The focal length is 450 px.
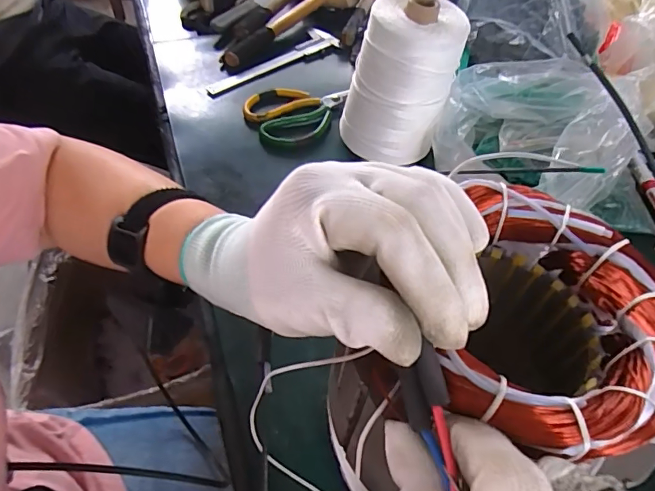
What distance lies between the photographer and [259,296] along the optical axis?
200 mm

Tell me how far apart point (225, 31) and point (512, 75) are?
419 millimetres

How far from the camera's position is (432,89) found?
451 millimetres

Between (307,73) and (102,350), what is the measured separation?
0.75m

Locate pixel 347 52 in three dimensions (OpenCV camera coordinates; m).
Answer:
(0.030, -0.300, 0.684)

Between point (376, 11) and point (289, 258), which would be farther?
point (376, 11)

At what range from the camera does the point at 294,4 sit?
0.73m

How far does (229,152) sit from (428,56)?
250 mm

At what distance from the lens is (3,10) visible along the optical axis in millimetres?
773

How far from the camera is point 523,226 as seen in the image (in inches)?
9.59

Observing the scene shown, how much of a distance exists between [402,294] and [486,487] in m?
0.06

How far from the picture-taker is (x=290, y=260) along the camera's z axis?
192 mm

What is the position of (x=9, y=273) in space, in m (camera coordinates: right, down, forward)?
(-0.501, 0.043, 0.690)

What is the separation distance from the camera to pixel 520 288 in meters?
0.27

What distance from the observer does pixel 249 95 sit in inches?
23.39

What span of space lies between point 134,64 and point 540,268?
992 millimetres

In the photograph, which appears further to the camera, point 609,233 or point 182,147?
point 182,147

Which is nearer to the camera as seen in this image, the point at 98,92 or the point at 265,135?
the point at 265,135

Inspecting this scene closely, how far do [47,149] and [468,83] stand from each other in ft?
1.42

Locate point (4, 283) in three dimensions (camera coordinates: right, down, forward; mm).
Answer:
(-496, 57, 674)

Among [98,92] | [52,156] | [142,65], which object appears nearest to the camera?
[52,156]

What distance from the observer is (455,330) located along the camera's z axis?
16.0cm

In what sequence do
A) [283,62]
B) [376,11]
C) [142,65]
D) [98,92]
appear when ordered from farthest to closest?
[142,65] > [98,92] > [283,62] > [376,11]
